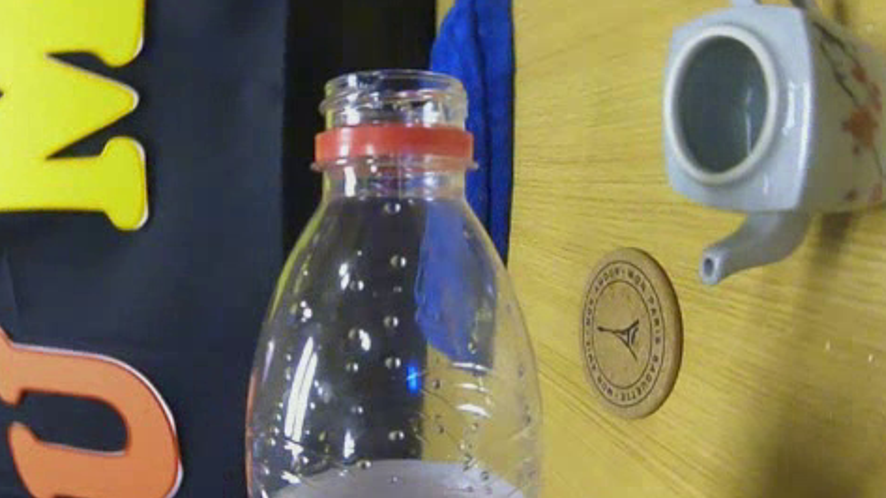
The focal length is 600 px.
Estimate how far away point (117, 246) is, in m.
0.623
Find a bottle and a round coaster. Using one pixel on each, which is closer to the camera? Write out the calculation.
Bottle: at (390, 399), depth ~ 9.4 cm
Round coaster: at (632, 334), depth ~ 28.0 cm
Compare the depths: 9.4 < 28.0
Closer to the camera: bottle
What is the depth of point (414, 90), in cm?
9.8
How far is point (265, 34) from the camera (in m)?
0.582
